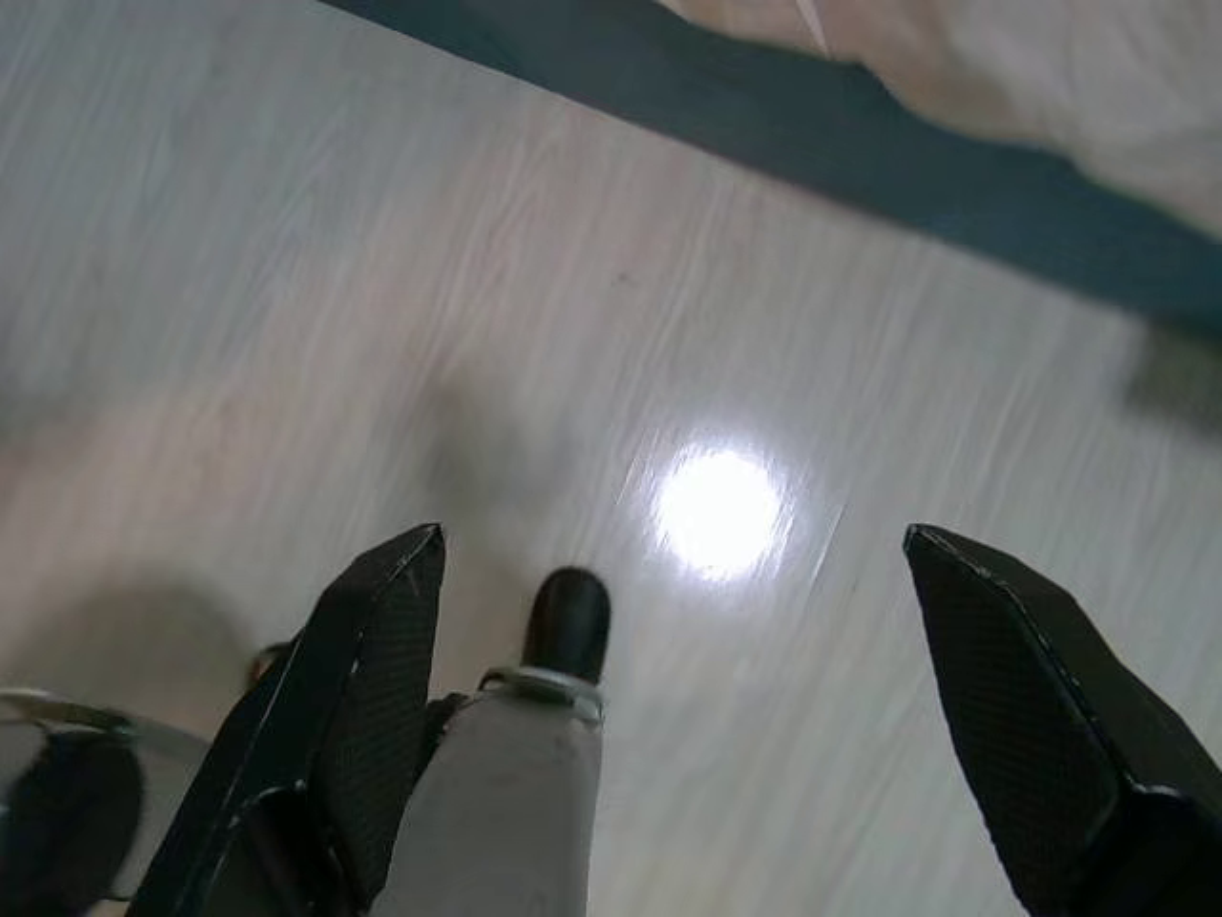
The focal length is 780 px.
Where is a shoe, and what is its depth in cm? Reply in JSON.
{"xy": [569, 616], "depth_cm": 62.3}
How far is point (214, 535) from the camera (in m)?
0.67
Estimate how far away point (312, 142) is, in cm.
68.3
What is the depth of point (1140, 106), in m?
0.39
